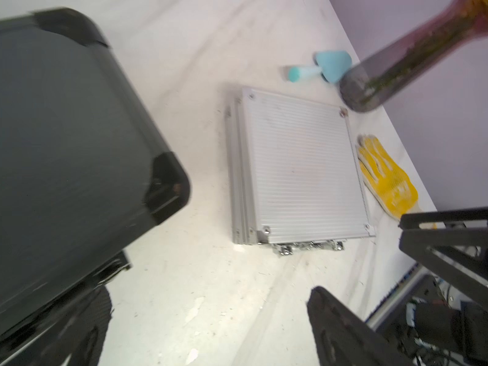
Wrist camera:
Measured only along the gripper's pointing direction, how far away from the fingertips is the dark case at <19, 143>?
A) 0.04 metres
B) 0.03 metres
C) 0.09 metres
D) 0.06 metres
C
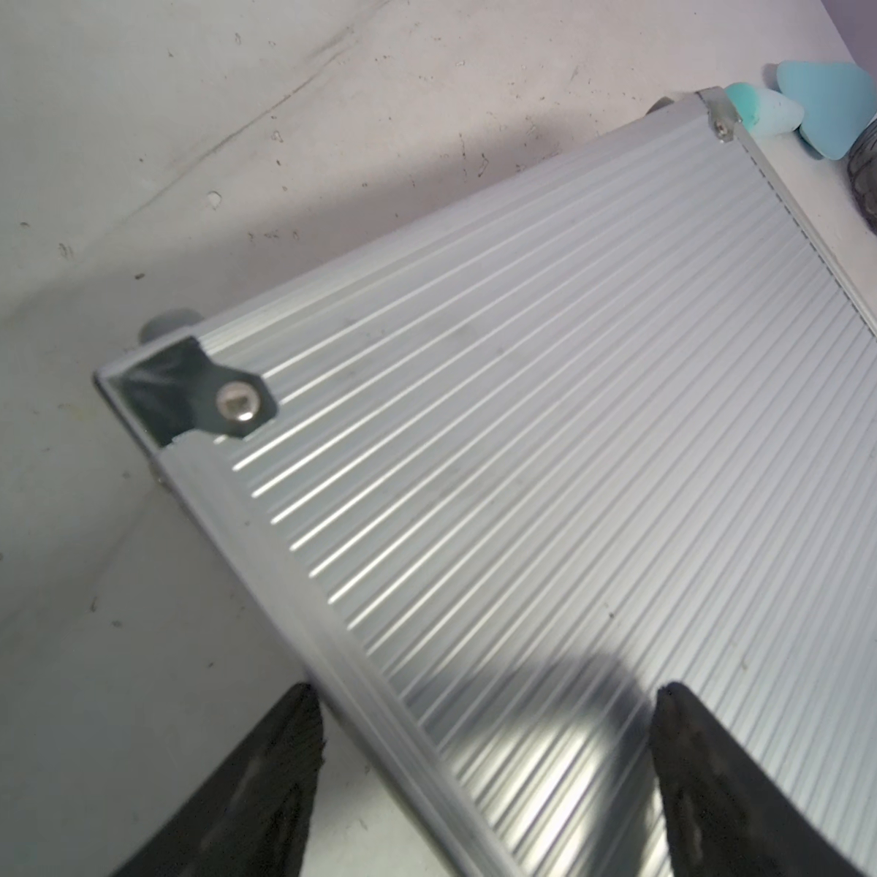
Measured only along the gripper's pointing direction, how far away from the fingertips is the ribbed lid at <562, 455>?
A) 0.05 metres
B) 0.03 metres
B
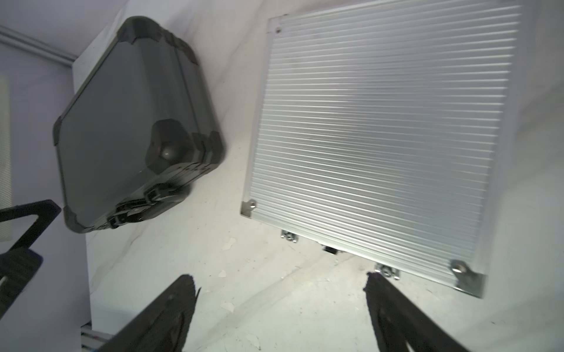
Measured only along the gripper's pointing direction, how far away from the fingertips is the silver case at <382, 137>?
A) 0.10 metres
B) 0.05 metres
A
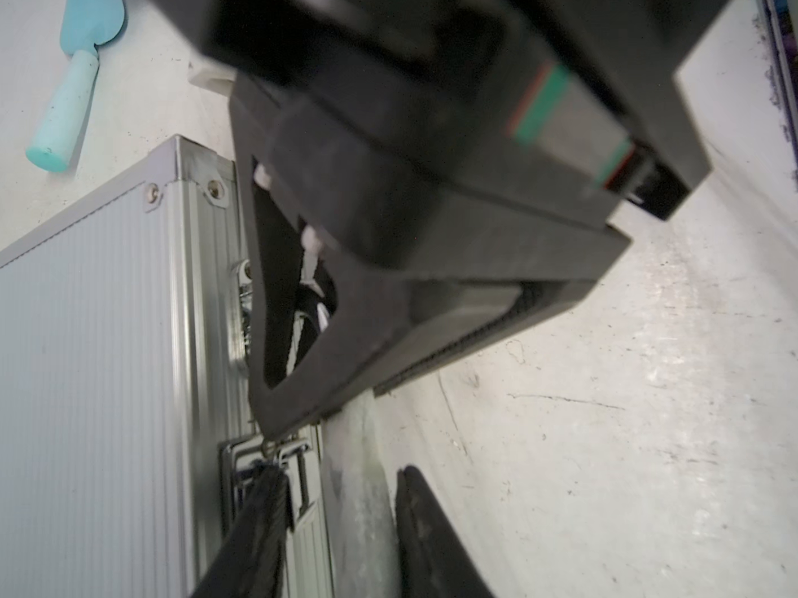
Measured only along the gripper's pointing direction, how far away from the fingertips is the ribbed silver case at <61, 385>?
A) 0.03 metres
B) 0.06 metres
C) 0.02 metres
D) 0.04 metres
D
